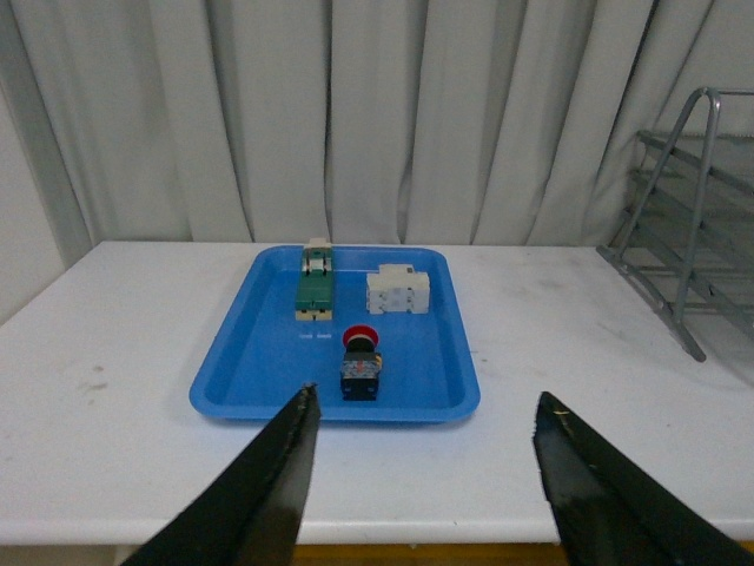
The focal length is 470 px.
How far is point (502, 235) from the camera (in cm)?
74.6
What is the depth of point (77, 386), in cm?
48.0
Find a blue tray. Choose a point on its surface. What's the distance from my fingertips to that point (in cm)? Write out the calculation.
Where the fingertips would meet: at (417, 389), depth ≈ 10.2 cm
Blue tray: at (247, 389), depth ≈ 48.1 cm
Ahead = object depth − fingertip depth = 48.1 − 10.2 = 37.9 cm
Right of the fingertips ≈ -14.0 cm
Down from the fingertips ≈ 8.0 cm
Straight-line distance = √(ahead² + right² + down²) = √(37.9² + (-14.0)² + 8.0²) = 41.2 cm
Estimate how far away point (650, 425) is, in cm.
44.2
